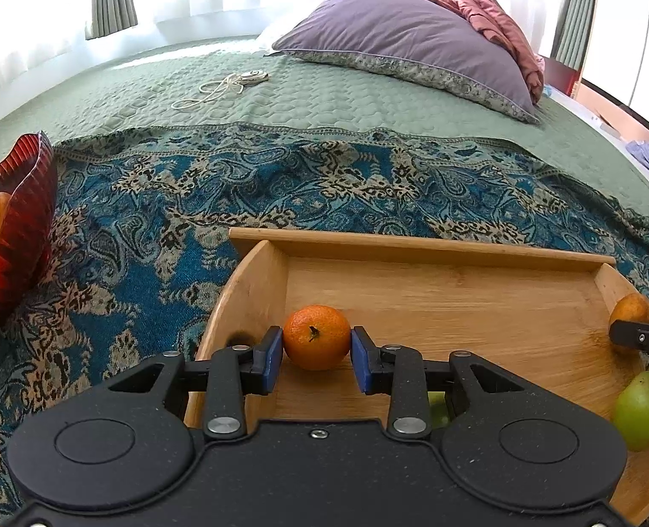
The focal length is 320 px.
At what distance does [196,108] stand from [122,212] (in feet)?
0.932

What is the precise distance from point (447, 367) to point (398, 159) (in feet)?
0.873

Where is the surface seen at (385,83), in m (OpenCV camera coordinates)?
(0.133, -0.385, 0.596)

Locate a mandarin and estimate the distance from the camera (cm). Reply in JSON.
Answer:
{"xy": [316, 337], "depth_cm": 13.8}

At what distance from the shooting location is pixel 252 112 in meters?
0.419

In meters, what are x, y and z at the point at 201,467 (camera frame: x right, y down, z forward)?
(-0.023, 0.038, 0.047)

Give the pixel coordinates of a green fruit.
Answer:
(639,410)

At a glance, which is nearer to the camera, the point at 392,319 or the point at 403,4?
the point at 392,319

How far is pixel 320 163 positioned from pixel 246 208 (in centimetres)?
9.3

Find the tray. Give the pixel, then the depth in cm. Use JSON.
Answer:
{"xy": [418, 244], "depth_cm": 21.5}

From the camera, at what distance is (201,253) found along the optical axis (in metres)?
0.219

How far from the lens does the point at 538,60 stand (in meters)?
0.844

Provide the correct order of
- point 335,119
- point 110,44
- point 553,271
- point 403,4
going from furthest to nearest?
1. point 110,44
2. point 403,4
3. point 335,119
4. point 553,271

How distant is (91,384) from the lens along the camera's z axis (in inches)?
5.68

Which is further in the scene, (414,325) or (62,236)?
(62,236)

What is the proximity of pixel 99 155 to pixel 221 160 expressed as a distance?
0.194m

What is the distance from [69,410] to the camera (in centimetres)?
5.1

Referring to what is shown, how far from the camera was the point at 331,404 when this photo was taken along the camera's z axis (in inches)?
6.06

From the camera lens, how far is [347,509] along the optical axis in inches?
1.56

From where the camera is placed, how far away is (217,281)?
0.203 m
